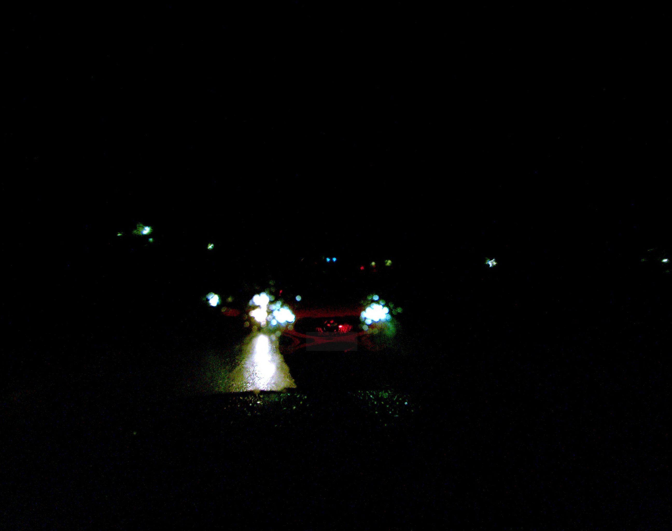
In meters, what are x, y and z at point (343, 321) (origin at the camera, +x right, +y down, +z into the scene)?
(0.09, 0.76, 3.35)

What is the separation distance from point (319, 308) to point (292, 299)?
0.84m

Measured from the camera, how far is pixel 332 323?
10.8 feet

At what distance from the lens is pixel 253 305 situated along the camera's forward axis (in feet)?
19.2

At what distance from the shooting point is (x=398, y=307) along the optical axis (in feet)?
29.4

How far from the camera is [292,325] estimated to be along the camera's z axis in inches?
132

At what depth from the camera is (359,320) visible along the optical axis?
3404mm

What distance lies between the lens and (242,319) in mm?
5687

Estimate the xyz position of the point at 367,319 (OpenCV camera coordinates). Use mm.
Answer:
(442, 760, 3477)

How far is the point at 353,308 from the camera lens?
12.4ft

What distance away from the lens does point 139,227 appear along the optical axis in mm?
59223

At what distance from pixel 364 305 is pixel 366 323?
0.61 metres

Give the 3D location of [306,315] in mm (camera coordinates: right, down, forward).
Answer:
(-462, 709, 3521)

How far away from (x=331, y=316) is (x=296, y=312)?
598 millimetres

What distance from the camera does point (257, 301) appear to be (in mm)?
5929
